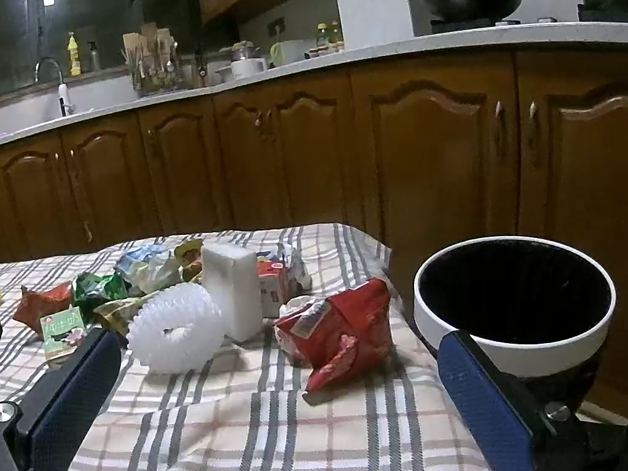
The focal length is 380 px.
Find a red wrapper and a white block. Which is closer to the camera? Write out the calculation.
Red wrapper: pixel (341, 331), depth ≈ 24.1 cm
White block: pixel (234, 291), depth ≈ 30.5 cm
Depths: 24.1 < 30.5
Closer to the camera: red wrapper
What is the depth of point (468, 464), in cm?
16.5
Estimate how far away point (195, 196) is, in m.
1.70
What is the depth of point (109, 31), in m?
1.89
